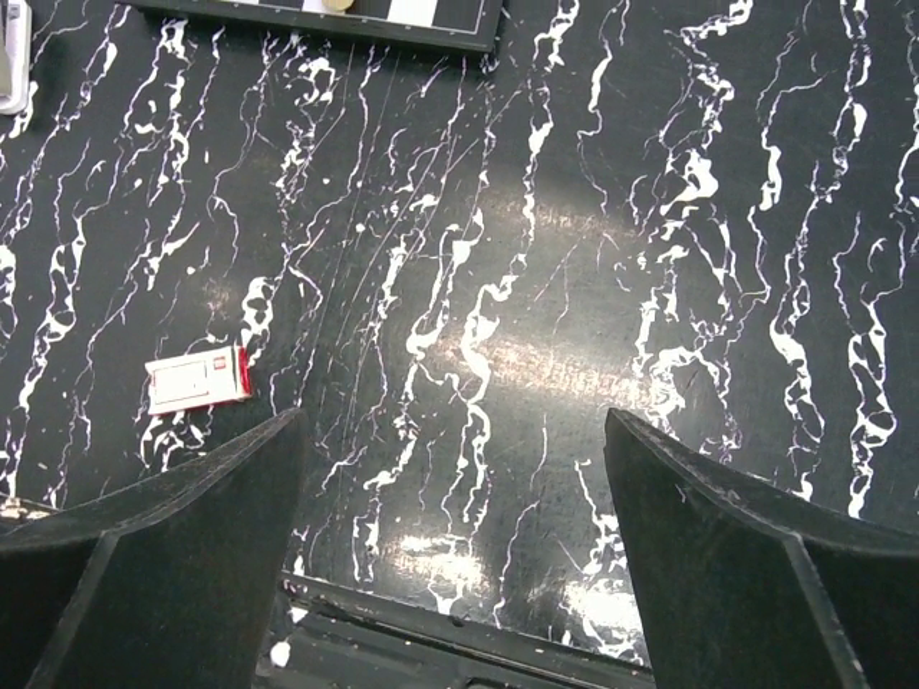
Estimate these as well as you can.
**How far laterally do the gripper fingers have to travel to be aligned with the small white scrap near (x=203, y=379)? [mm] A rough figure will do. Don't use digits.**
left by one hundred eighty-six millimetres

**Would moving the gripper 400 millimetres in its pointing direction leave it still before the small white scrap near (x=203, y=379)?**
no

